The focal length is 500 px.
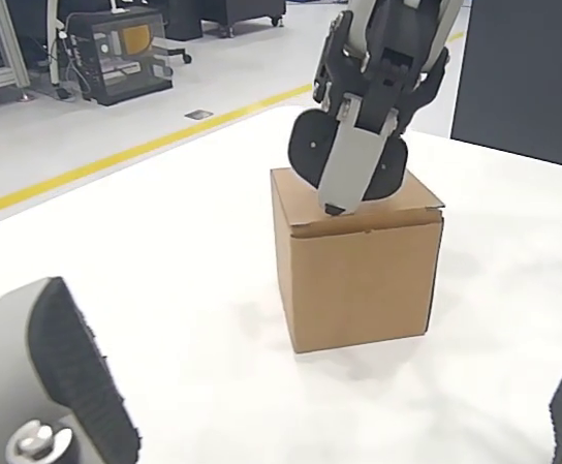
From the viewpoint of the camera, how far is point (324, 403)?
253 millimetres

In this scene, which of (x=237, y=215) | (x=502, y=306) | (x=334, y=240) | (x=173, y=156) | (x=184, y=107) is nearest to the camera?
(x=334, y=240)

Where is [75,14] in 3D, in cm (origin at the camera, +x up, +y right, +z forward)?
(118.0, -111.8, 294.3)

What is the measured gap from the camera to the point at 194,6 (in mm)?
4516

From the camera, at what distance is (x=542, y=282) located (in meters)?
0.333

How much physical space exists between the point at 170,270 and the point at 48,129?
269.1 centimetres

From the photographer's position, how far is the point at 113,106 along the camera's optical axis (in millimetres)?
3085

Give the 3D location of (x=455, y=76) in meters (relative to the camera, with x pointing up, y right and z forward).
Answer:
(1.078, 1.211, 3.493)

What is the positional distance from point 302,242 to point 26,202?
2038mm

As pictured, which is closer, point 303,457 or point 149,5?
point 303,457

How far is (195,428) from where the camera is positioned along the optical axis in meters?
0.245

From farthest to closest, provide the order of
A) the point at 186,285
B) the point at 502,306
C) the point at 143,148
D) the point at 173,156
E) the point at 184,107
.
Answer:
the point at 184,107, the point at 143,148, the point at 173,156, the point at 186,285, the point at 502,306

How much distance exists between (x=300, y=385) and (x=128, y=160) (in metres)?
2.231

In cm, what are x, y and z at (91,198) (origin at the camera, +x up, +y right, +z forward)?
(2.9, -17.4, 47.8)

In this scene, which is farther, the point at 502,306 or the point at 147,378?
the point at 502,306

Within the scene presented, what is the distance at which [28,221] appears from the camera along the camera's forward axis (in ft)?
1.456

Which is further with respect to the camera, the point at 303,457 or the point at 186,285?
the point at 186,285

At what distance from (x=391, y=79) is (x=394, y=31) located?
0.016m

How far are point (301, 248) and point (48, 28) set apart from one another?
3.361 m

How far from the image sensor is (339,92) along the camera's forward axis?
212mm

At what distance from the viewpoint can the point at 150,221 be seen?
0.438 m

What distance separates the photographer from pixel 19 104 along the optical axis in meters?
3.157

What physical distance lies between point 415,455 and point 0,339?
19.7 centimetres
